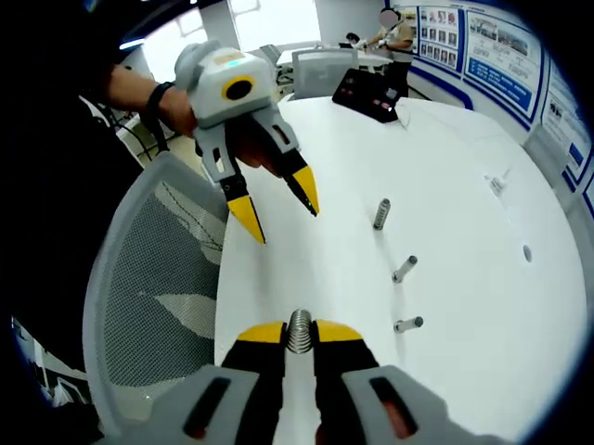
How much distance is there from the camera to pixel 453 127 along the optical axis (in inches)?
16.72

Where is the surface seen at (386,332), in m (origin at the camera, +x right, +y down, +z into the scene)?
(0.104, 0.124, 0.195)

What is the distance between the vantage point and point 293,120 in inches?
19.65

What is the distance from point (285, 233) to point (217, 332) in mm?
175

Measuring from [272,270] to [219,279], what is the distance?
0.083m

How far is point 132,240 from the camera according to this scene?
195mm

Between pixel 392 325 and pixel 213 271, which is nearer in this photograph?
pixel 392 325

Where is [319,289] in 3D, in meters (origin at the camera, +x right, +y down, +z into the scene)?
(0.025, 0.076, 0.238)

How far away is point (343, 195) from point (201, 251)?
260 mm

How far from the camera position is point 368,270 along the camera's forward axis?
0.243 meters

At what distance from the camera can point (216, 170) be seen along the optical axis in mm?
158

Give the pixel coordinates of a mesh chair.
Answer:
(159,279)

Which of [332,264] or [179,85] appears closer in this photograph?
[179,85]

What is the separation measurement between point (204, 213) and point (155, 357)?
26.2 centimetres

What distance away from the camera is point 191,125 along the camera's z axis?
0.531 ft

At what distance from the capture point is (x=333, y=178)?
34.2 centimetres

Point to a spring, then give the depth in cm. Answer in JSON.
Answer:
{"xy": [380, 213], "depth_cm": 24.1}

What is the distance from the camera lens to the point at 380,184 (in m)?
0.321
